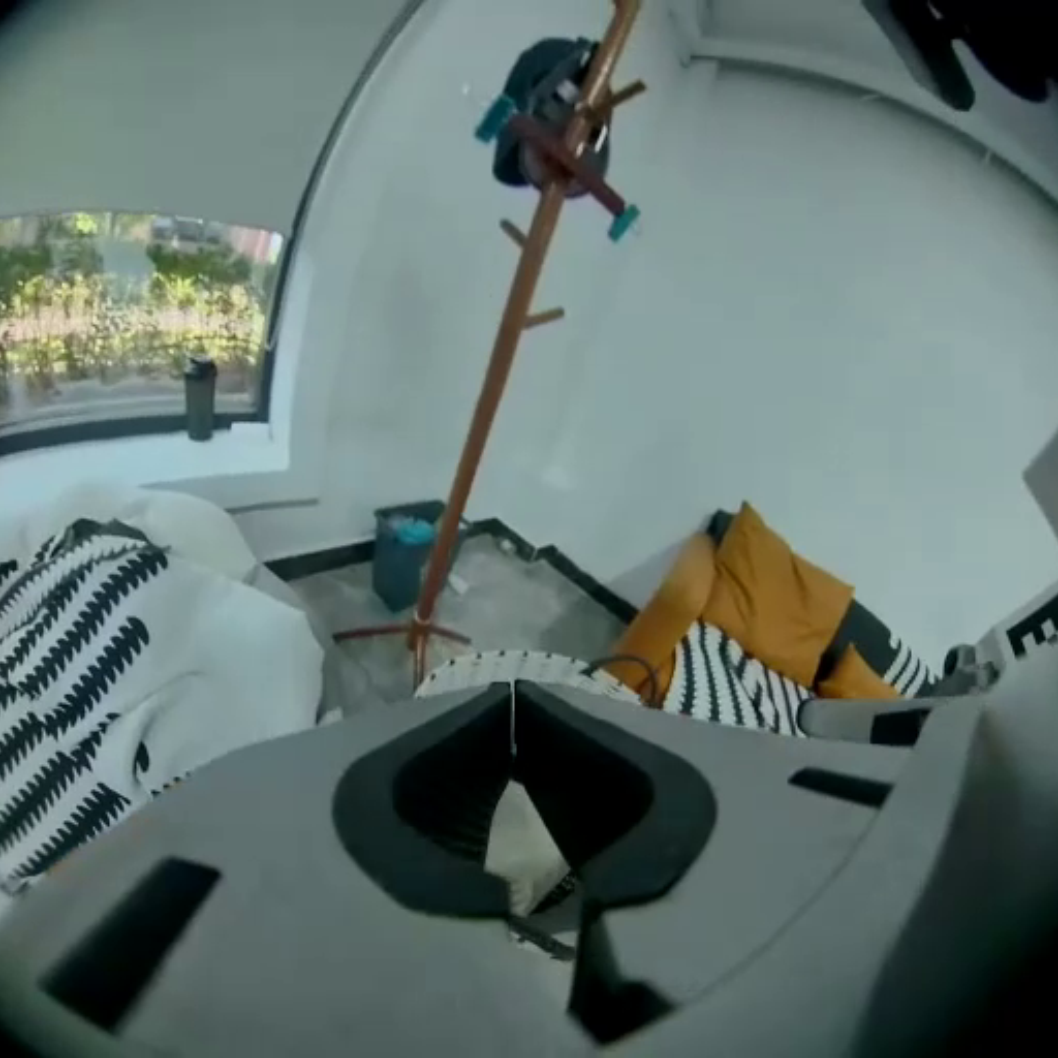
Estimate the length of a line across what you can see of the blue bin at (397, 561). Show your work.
Real size ≈ 32.0 cm
Edge pixels: (404, 609), (409, 505)
Size in pixels = √((409 − 404)² + (609 − 505)²) = 104 px
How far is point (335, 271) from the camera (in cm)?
49.9
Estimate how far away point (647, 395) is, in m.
1.06
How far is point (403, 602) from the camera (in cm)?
93.5
